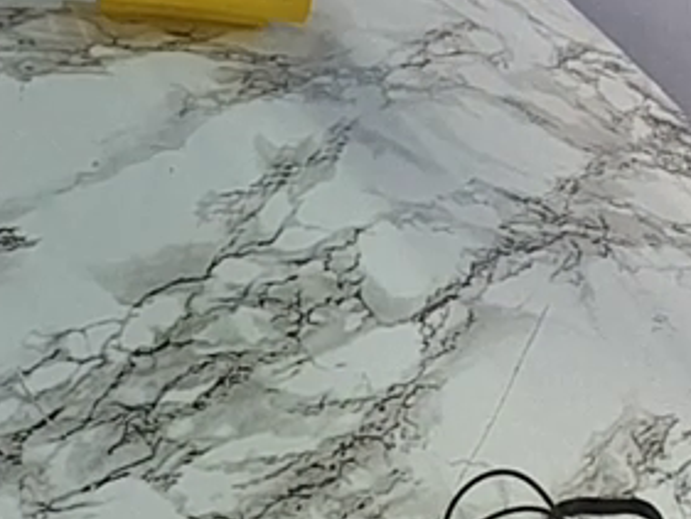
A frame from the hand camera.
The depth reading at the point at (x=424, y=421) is 321 mm.
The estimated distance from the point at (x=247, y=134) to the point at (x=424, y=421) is 165 mm.
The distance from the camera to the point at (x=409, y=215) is 406 mm.
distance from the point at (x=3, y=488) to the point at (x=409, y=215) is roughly 238 mm
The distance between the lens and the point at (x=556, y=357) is 380 mm.
